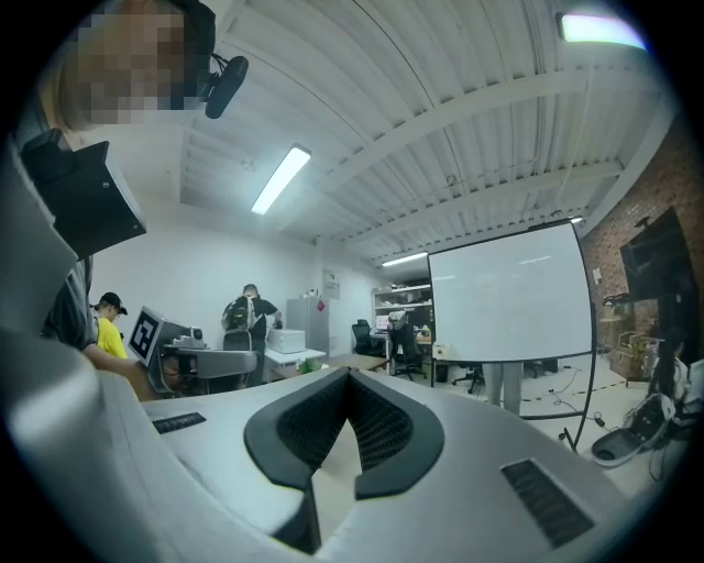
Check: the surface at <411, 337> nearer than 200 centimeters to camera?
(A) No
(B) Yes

A

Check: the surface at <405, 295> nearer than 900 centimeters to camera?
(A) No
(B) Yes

B

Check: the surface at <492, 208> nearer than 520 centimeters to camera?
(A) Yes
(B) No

A

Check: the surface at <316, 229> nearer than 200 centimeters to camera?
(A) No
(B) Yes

A

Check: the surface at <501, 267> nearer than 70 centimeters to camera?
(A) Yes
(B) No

B

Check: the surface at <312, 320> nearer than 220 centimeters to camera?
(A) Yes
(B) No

B

